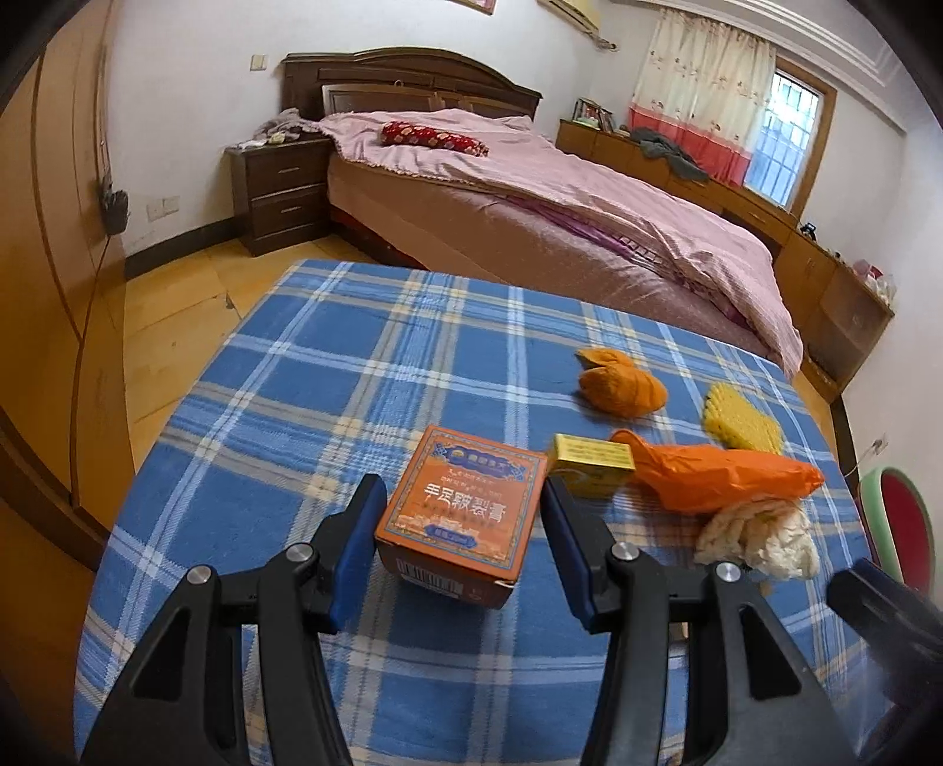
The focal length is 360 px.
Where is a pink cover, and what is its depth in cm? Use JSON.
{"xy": [715, 254], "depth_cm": 64.7}
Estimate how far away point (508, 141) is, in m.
1.750
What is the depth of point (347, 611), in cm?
7.0
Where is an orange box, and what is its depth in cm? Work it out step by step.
Position in the image: (453, 530)
Edge pixels: (391, 497), (530, 534)
Apparent size = √((530 - 391)² + (534 - 497)²) = 144 px
Real size ≈ 4.2 cm
Distance = focal length · real size / apparent size = 360 · 4.2 / 144 = 10.5 cm
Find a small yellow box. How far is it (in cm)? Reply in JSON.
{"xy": [590, 466], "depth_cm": 15.3}
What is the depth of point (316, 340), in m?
0.220
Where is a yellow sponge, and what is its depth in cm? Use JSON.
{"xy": [731, 418], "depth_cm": 21.6}
